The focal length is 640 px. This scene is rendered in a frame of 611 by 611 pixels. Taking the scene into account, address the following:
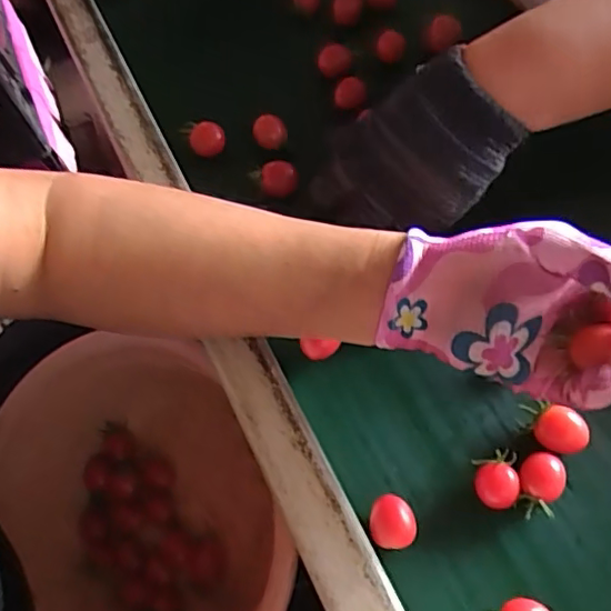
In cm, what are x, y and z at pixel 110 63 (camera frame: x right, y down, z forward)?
(-14.6, -18.1, 47.7)

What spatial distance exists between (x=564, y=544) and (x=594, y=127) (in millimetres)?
260

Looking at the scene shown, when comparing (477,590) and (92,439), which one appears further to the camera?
(92,439)

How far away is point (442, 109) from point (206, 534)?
377mm

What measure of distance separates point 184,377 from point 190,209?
20.1 cm

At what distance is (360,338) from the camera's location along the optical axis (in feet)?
1.098

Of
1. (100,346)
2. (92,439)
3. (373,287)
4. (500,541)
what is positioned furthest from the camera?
(92,439)

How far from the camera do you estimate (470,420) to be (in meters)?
0.390

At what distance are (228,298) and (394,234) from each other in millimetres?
93

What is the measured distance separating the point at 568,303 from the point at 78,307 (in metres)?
0.262

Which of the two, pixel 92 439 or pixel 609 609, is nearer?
pixel 609 609

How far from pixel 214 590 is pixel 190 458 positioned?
113 millimetres

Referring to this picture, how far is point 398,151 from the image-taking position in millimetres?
389

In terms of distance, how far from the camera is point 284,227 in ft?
1.131

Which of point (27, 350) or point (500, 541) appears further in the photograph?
point (27, 350)

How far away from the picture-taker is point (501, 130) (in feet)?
1.245

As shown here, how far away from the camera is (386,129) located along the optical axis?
1.297ft

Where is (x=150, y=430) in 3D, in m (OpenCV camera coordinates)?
(-0.141, 0.114, 0.579)

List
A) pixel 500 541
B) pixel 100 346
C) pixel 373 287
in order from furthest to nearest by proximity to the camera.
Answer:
pixel 100 346
pixel 500 541
pixel 373 287

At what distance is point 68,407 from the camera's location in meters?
0.528

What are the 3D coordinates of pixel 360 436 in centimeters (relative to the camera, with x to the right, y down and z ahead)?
(3.4, 8.1, 39.8)

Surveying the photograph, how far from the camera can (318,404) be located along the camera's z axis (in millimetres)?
407

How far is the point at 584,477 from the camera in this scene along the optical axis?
0.366 m
